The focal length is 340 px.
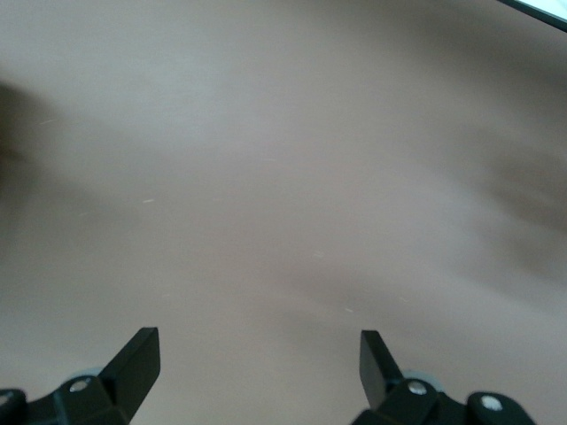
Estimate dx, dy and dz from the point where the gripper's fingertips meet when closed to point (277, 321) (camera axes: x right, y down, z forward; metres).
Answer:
(-0.002, 0.106, 0.363)

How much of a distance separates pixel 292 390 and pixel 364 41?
536mm

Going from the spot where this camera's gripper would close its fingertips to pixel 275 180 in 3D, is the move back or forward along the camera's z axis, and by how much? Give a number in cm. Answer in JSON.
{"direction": "forward", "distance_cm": 34.0}

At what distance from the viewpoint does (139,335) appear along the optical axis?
141mm

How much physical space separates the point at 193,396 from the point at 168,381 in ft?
0.15

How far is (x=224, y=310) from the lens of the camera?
1.727 feet

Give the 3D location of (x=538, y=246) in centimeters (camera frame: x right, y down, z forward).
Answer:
(37.7, 4.9, 50.7)

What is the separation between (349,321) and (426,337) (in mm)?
122

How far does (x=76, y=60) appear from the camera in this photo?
49.1 cm

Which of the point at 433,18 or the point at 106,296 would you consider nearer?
the point at 433,18

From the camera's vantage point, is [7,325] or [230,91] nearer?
[230,91]

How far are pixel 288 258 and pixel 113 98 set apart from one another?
13.65 inches

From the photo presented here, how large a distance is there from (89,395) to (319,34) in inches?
19.70

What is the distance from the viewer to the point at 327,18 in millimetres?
479

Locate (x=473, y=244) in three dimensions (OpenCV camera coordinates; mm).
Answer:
(280, 46, 508)

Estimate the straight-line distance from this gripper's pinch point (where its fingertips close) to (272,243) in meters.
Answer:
0.35

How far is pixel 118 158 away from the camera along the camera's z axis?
505mm

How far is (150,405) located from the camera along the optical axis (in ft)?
1.79

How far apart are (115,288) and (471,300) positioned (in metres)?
0.55

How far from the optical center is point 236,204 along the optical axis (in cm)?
50.9

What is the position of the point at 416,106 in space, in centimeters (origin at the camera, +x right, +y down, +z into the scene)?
(18.8, -15.4, 48.9)

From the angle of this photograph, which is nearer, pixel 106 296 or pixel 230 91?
pixel 230 91

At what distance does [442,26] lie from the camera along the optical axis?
0.48m

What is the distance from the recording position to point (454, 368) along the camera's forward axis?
20.84 inches

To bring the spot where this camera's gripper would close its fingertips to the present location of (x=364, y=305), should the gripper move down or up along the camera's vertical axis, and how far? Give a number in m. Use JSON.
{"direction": "down", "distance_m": 0.081}
